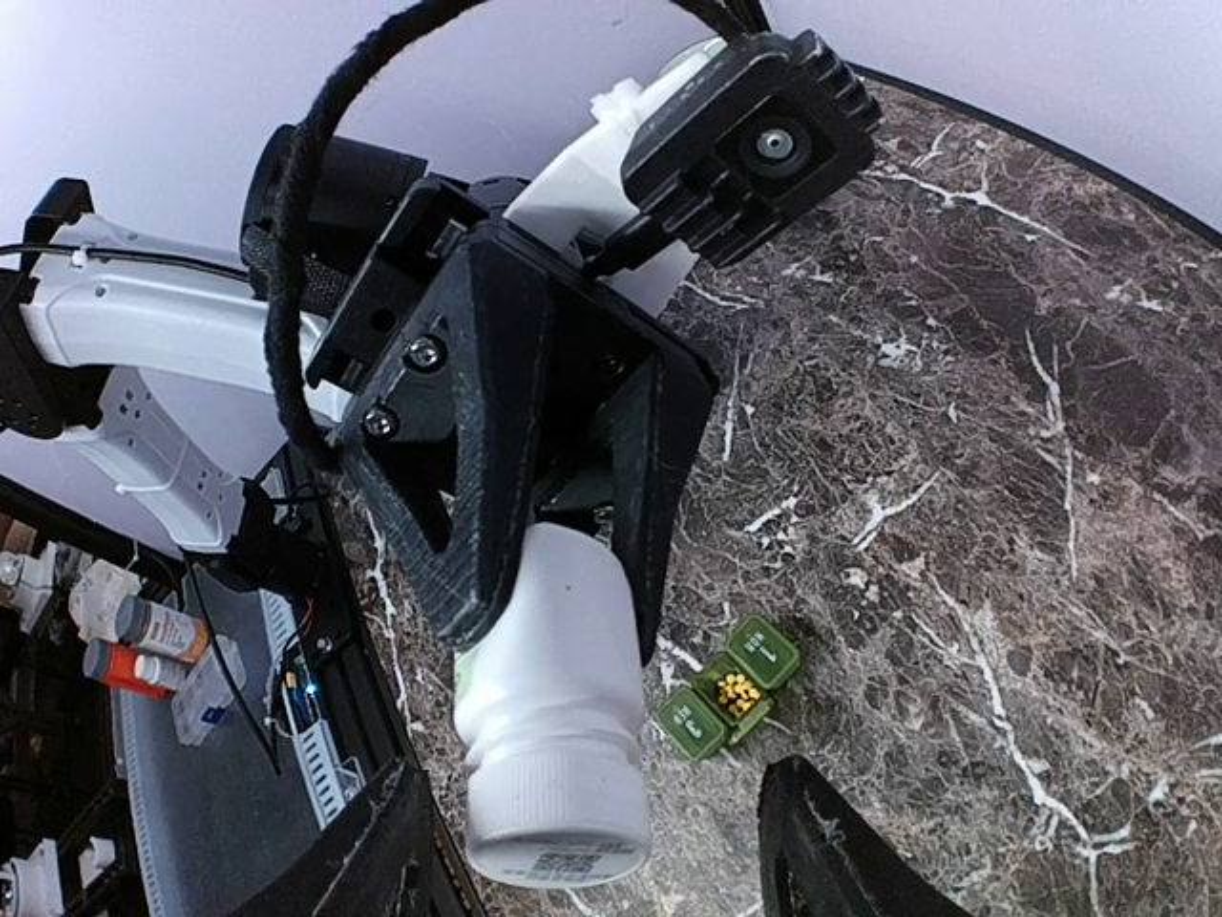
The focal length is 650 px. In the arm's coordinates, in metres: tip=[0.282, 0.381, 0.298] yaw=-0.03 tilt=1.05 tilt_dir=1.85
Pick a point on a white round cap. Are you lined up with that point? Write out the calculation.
White round cap: pixel (558, 820)
Spot straight below the gripper: (594, 791)
Gap right in the picture: about 0.006 m (measured parallel to the ground, though from here the point appears left of the landing spot)
Gap up in the picture: about -0.004 m
Picture right, in the arm's axes = (cos(yaw), sin(yaw)) = (cos(-0.03), sin(-0.03)) = (1.000, -0.030)
Picture up, in the arm's axes = (-sin(yaw), cos(yaw)) = (0.030, 1.000)
Move = gap right * picture right + gap up * picture up = 0.006 * (1.000, -0.030) + (-0.004) * (0.030, 1.000) = (0.006, -0.004) m
New position = tip + move = (0.282, 0.381) + (0.006, -0.004) = (0.288, 0.377) m
Length of the move = sqrt(0.006^2 + (-0.004)^2) = 0.007 m
Lined up (within 0.02 m)? 0.007 < 0.02, so yes
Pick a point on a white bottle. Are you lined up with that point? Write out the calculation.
White bottle: pixel (548, 696)
Spot straight below the gripper: (594, 791)
Gap right in the picture: about 0.003 m
Gap up in the picture: about 0.013 m
Picture right, in the arm's axes = (cos(yaw), sin(yaw)) = (cos(-0.03), sin(-0.03)) = (1.000, -0.030)
Picture up, in the arm's axes = (-sin(yaw), cos(yaw)) = (0.030, 1.000)
Move = gap right * picture right + gap up * picture up = 0.003 * (1.000, -0.030) + 0.013 * (0.030, 1.000) = (0.003, 0.013) m
New position = tip + move = (0.282, 0.381) + (0.003, 0.013) = (0.285, 0.394) m
Length of the move = sqrt(0.003^2 + 0.013^2) = 0.013 m
Lined up (within 0.02 m)? 0.013 < 0.02, so yes
